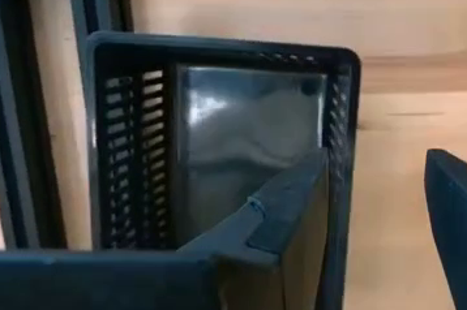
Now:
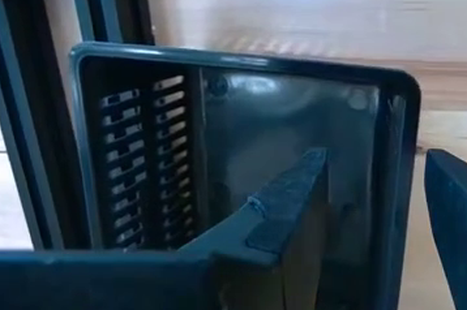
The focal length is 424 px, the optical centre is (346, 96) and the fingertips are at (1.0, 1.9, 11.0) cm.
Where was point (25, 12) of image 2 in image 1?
[15, 16]
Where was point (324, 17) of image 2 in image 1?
[278, 23]
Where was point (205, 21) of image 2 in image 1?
[179, 24]
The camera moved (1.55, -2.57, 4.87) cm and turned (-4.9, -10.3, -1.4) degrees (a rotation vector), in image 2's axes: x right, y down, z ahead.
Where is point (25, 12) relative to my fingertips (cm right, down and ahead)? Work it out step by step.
In image 1: (15, 16)
Lens distortion: small
Without the rotation = (15, 16) rotated by (4.9, 10.3, 1.4) degrees = (121, -18)
Disparity in x = 121 - 25 = 96 px
Pixels from centre = 121 - 346 = -225 px
Depth = (focal length × move right - pixels from centre × move ahead) / disparity = (424 × 1.55 - (-225) × 4.87) / 96 = (657.2 - (-1095.75)) / 96 = 1752.95 / 96 = 18.3 cm
Right of the camera ≈ -14.0 cm
Down from the camera ≈ -3.7 cm
Offset = (right, down, depth) - fingertips = (-14.0, -3.7, 18.3) - (1.0, 1.9, 11.0) = (-15.0, -5.6, 7.3) cm
Between the fingers? no
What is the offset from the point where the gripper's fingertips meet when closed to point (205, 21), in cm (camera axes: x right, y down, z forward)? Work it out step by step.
In image 1: (179, 24)
Lens distortion: small
Without the rotation = (179, 24) rotated by (4.9, 10.3, 1.4) degrees = (262, -12)
Disparity in x = 262 - 205 = 57 px
Pixels from centre = 262 - 346 = -84 px
Depth = (focal length × move right - pixels from centre × move ahead) / disparity = (424 × 1.55 - (-84) × 4.87) / 57 = (657.2 - (-409.08)) / 57 = 1066.28 / 57 = 18.7 cm
Right of the camera = (x - centre x) × depth / focal length = (205 - 346) × 18.7 / 424 = -6.2 cm
Down from the camera = (y - centre y) × depth / focal length = (21 - 96) × 18.7 / 424 = -3.3 cm
Offset = (right, down, depth) - fingertips = (-6.2, -3.3, 18.7) - (1.0, 1.9, 11.0) = (-7.2, -5.2, 7.7) cm
Between the fingers? no
